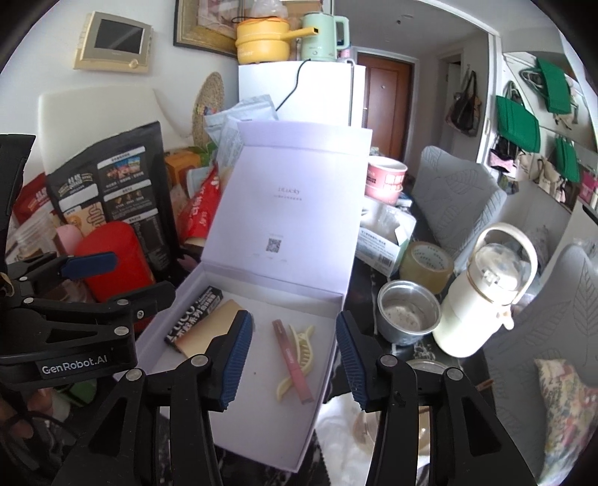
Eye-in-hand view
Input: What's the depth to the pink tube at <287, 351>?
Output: 0.26 m
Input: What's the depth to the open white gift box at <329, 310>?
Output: 0.32 m
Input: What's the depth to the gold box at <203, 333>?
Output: 0.26 m
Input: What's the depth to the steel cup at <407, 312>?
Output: 0.33 m
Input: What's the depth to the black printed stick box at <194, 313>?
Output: 0.30 m
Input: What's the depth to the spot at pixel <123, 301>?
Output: 0.10 m
